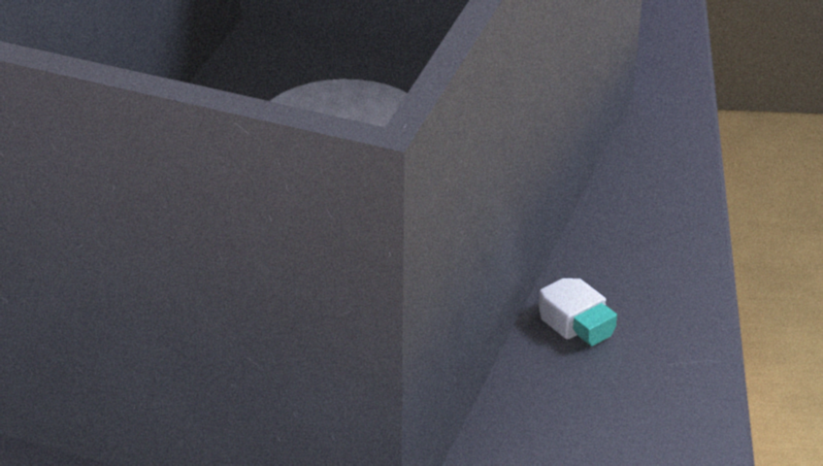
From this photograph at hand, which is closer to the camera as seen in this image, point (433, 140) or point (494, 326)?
point (433, 140)

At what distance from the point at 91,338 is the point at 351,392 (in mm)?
98

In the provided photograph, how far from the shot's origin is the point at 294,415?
728 mm

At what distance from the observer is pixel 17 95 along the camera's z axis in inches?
27.03

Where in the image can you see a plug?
(576,311)

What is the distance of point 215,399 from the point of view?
0.738 m

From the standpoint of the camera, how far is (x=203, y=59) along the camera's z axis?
3.209ft

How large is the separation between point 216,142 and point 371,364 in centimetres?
9.2

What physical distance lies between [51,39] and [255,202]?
0.617 feet

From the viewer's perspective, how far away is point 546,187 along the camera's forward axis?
842mm

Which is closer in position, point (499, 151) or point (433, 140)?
point (433, 140)

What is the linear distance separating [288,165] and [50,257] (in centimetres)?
10.9

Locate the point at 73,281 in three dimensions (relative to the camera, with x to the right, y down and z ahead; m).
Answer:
(-0.115, 0.016, 0.728)

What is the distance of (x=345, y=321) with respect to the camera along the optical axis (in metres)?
0.694

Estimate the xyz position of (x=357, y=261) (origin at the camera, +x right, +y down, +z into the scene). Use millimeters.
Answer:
(-17, 9, 676)

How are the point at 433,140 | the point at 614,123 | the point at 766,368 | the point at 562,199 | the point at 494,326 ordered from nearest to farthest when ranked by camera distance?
1. the point at 433,140
2. the point at 494,326
3. the point at 562,199
4. the point at 614,123
5. the point at 766,368

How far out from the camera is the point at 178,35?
944 mm

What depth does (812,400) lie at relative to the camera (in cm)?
210.5
